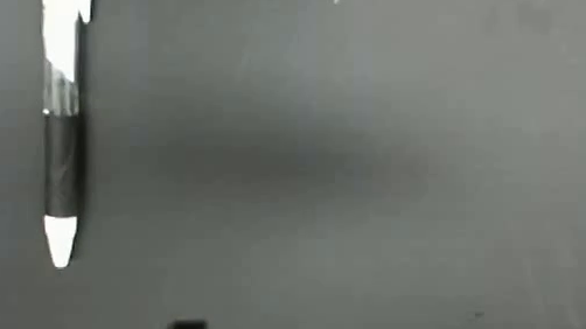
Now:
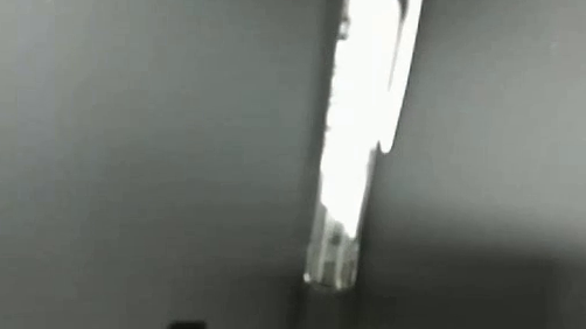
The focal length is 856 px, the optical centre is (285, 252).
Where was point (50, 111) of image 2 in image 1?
out of view
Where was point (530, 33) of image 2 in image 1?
out of view
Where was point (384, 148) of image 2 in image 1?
[85, 19]
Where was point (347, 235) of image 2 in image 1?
[68, 80]
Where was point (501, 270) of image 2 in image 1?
[176, 101]
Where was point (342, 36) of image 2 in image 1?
out of view
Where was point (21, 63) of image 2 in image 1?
out of view
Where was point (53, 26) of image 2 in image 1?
out of view
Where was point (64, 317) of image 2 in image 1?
out of view
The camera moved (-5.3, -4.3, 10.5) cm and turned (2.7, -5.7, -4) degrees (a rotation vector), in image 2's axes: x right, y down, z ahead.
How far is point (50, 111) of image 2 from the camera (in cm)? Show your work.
In image 1: out of view, so can't triangulate
Depth ≈ 18.5 cm
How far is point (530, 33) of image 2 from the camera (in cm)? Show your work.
In image 1: out of view, so can't triangulate
Depth ≈ 17.6 cm
